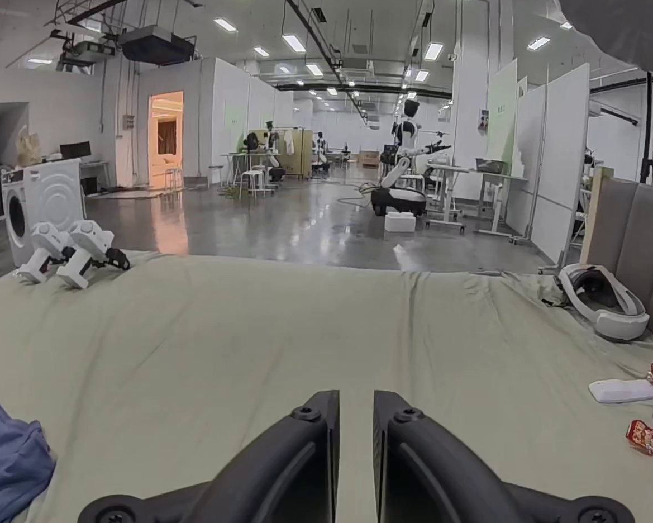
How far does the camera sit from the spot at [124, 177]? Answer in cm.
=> 636.9
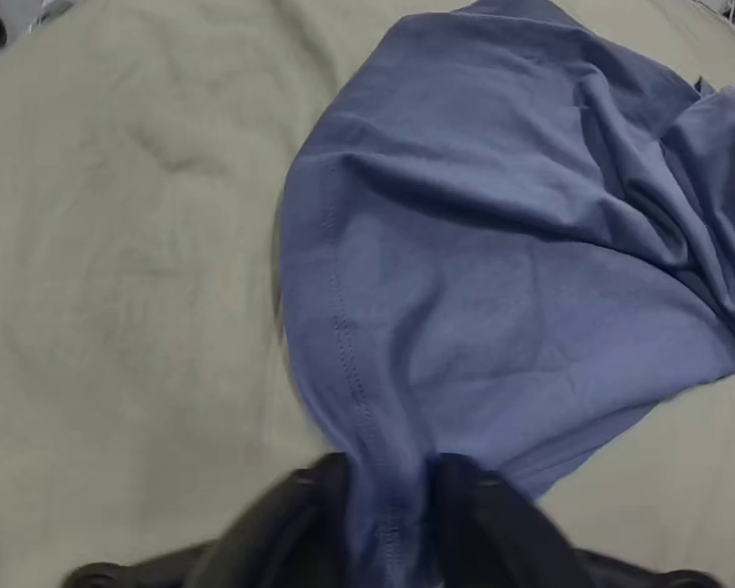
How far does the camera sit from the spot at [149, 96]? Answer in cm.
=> 15.5
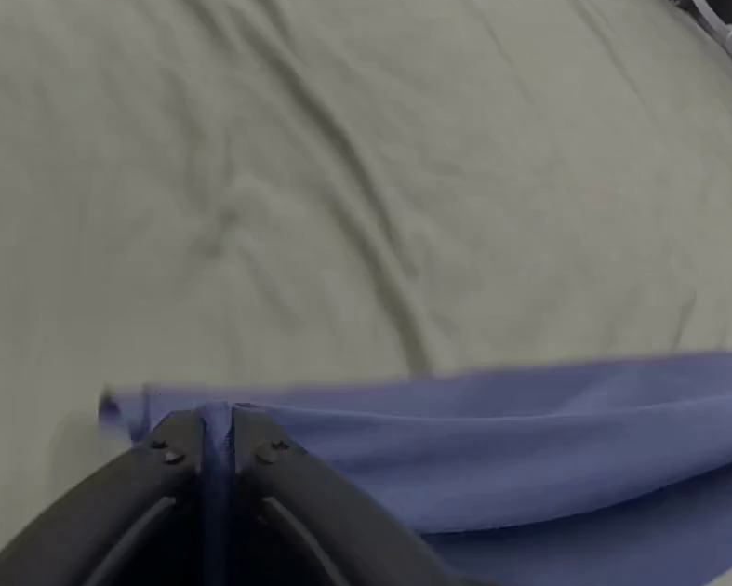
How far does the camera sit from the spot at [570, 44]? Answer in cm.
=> 54.6
